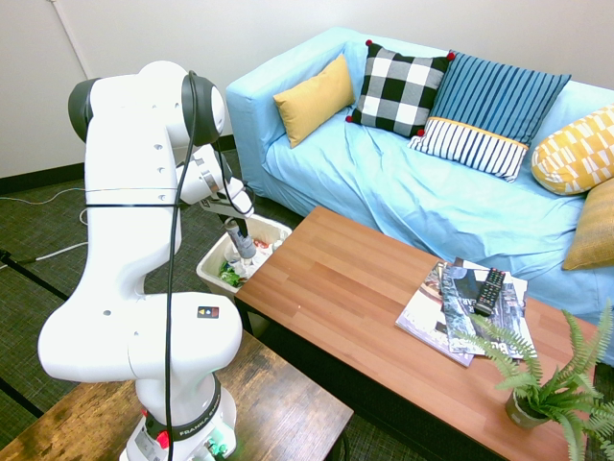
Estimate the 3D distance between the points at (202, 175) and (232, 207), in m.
0.18
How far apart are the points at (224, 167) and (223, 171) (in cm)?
1.0
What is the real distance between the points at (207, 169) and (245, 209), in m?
0.18
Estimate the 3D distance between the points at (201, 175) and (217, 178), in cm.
3.7
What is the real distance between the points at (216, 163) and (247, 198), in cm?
16.6
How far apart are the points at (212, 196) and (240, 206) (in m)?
0.08
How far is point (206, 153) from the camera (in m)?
0.94
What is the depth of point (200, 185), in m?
0.92
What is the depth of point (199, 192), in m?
0.93
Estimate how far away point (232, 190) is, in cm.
103.4
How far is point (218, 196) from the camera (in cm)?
104.7
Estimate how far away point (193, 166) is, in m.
0.92
